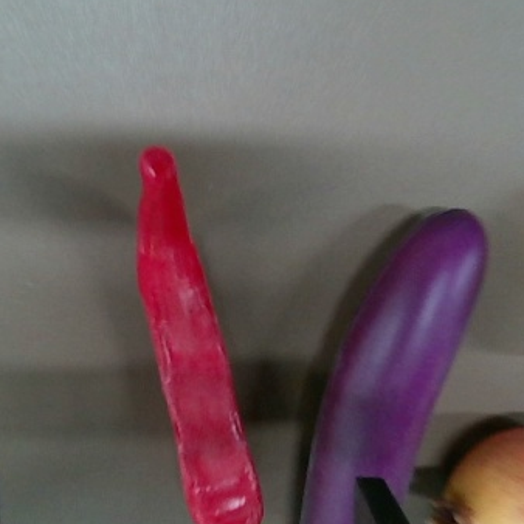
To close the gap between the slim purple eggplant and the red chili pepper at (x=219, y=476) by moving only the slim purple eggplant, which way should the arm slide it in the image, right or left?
Left
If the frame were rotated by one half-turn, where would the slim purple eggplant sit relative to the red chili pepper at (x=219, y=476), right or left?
Left
